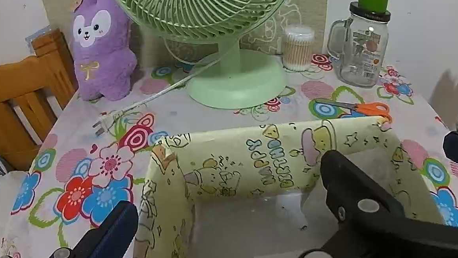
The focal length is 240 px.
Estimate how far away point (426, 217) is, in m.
0.122
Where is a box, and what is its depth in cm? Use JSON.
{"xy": [170, 213], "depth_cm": 17.1}
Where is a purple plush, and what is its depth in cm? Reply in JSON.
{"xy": [102, 47], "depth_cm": 34.7}
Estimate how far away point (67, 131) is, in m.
0.349
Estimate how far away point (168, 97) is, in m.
0.392
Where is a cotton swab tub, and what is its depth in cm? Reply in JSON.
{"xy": [297, 47], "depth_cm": 40.2}
